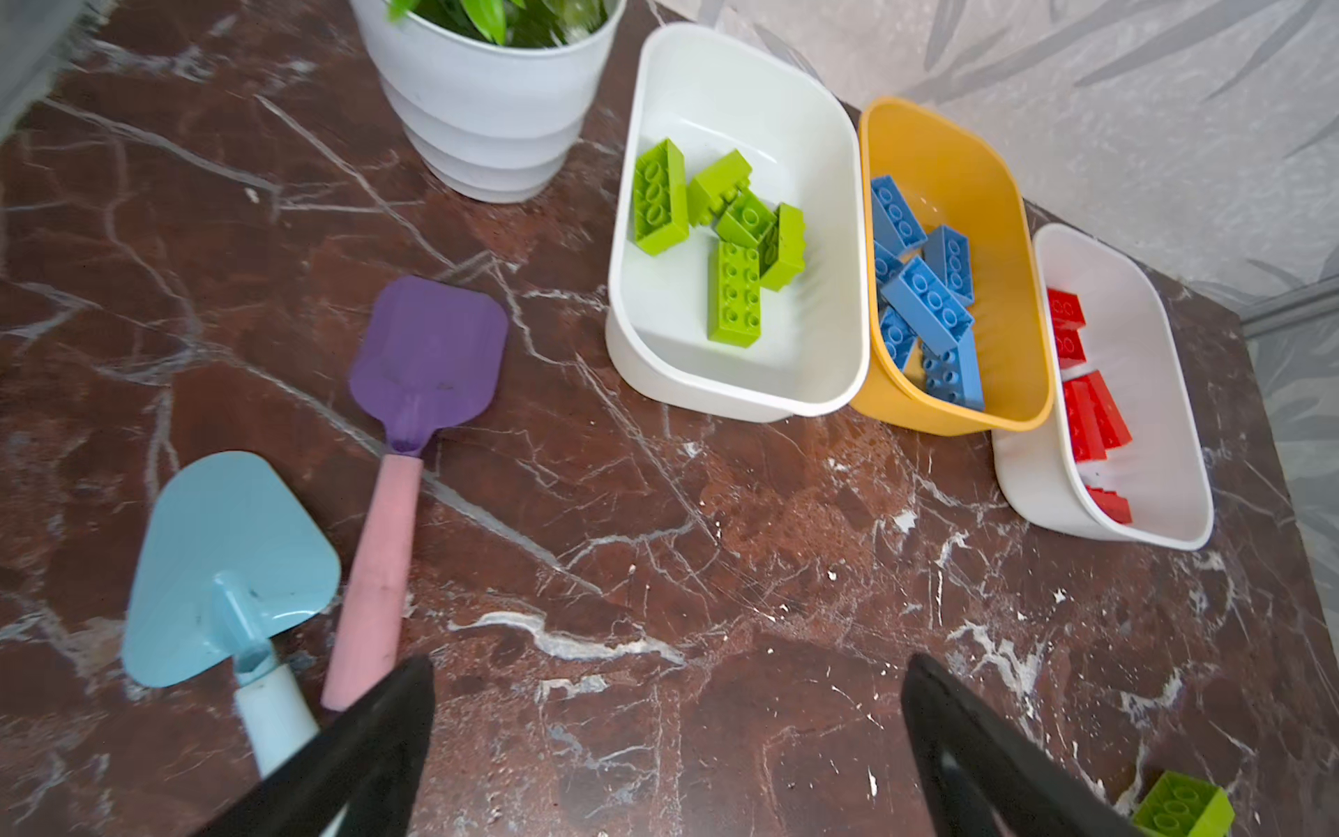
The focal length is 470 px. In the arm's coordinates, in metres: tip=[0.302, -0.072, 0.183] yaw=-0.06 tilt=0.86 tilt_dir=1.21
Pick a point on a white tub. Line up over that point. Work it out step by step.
White tub: pixel (718, 97)
Going straight down, the gripper lands at: (553, 631)
Gap right in the image: about 0.089 m
Gap up in the image: about 0.345 m
Image right, in the arm's axes = (cos(yaw), sin(yaw)) = (cos(-0.06), sin(-0.06)) = (0.998, -0.060)
Image up, in the arm's axes = (-sin(yaw), cos(yaw)) = (0.060, 0.998)
Move = gap right * image right + gap up * image up = 0.089 * (0.998, -0.060) + 0.345 * (0.060, 0.998) = (0.110, 0.339) m
New position = tip + move = (0.302, -0.072) + (0.110, 0.339) = (0.412, 0.267) m
Distance to move = sqrt(0.110^2 + 0.339^2) = 0.356 m
Lined up before the move (within 0.02 m)? 0.356 >= 0.02, so no
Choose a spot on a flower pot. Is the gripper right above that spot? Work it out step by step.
Flower pot: pixel (490, 106)
Going straight down, the gripper lands at: (553, 631)
Gap right in the image: about -0.057 m
Gap up in the image: about 0.219 m
Image right, in the arm's axes = (cos(yaw), sin(yaw)) = (cos(-0.06), sin(-0.06)) = (0.998, -0.060)
Image up, in the arm's axes = (-sin(yaw), cos(yaw)) = (0.060, 0.998)
Move = gap right * image right + gap up * image up = -0.057 * (0.998, -0.060) + 0.219 * (0.060, 0.998) = (-0.044, 0.222) m
New position = tip + move = (0.302, -0.072) + (-0.044, 0.222) = (0.258, 0.150) m
Distance to move = sqrt((-0.044)^2 + 0.222^2) = 0.226 m
Lined up (within 0.02 m)? 0.226 >= 0.02, so no
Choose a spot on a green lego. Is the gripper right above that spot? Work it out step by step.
Green lego: pixel (732, 268)
Going straight down, the gripper lands at: (553, 631)
Gap right in the image: about 0.101 m
Gap up in the image: about 0.214 m
Image right, in the arm's axes = (cos(yaw), sin(yaw)) = (cos(-0.06), sin(-0.06)) = (0.998, -0.060)
Image up, in the arm's axes = (-sin(yaw), cos(yaw)) = (0.060, 0.998)
Move = gap right * image right + gap up * image up = 0.101 * (0.998, -0.060) + 0.214 * (0.060, 0.998) = (0.114, 0.208) m
New position = tip + move = (0.302, -0.072) + (0.114, 0.208) = (0.416, 0.136) m
Distance to move = sqrt(0.114^2 + 0.208^2) = 0.237 m
Lined up (within 0.02 m)? 0.237 >= 0.02, so no
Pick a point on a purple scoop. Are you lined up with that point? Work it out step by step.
Purple scoop: pixel (429, 356)
Going straight down, the gripper lands at: (553, 631)
Gap right in the image: about -0.076 m
Gap up in the image: about 0.127 m
Image right, in the arm's axes = (cos(yaw), sin(yaw)) = (cos(-0.06), sin(-0.06)) = (0.998, -0.060)
Image up, in the arm's axes = (-sin(yaw), cos(yaw)) = (0.060, 0.998)
Move = gap right * image right + gap up * image up = -0.076 * (0.998, -0.060) + 0.127 * (0.060, 0.998) = (-0.068, 0.131) m
New position = tip + move = (0.302, -0.072) + (-0.068, 0.131) = (0.234, 0.059) m
Distance to move = sqrt((-0.068)^2 + 0.131^2) = 0.148 m
Lined up (within 0.02 m)? 0.148 >= 0.02, so no
